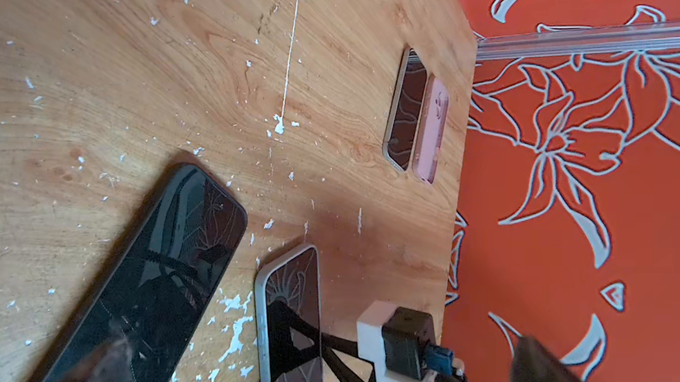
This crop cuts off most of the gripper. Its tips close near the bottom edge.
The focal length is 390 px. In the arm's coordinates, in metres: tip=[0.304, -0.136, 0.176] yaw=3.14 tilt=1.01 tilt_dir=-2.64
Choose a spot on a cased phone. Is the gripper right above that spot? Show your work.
Cased phone: pixel (293, 314)
Going straight down, the gripper lands at: (38, 243)
Error right in the image ≈ 0.185 m
Error up in the image ≈ -0.103 m
Image right, in the arm's axes = (cos(yaw), sin(yaw)) = (cos(3.14), sin(3.14)) = (-1.000, 0.002)
Image up, in the arm's axes = (-sin(yaw), cos(yaw)) = (-0.002, -1.000)
Move = error right × image right + error up × image up = 0.185 × (-1.000, 0.002) + (-0.103) × (-0.002, -1.000) = (-0.185, 0.103) m
New position = tip + move = (0.304, -0.136) + (-0.185, 0.103) = (0.119, -0.033) m
Distance to move = √((-0.185)² + 0.103²) = 0.212 m
Lined up (within 0.02 m)? 0.212 ≥ 0.02, so no
